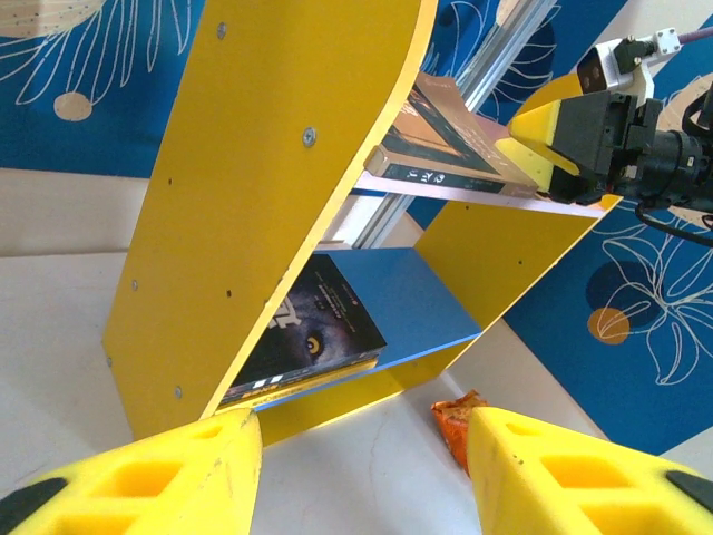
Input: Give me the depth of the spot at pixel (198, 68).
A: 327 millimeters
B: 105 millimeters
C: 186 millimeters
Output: A
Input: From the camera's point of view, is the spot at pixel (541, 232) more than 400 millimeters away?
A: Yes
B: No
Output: A
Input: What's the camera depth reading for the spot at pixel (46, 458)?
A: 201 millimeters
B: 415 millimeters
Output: B
